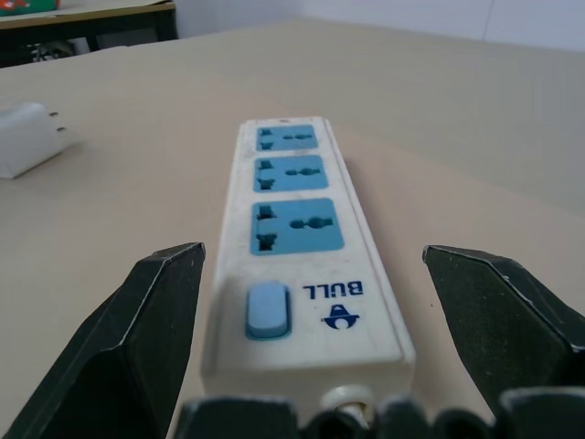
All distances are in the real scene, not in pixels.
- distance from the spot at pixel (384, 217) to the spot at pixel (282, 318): 12.1 cm
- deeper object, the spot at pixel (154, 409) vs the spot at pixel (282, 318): the spot at pixel (282, 318)
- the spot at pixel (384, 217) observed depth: 20.2 cm
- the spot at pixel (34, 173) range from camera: 26.2 cm
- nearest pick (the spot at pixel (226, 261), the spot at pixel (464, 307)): the spot at pixel (464, 307)
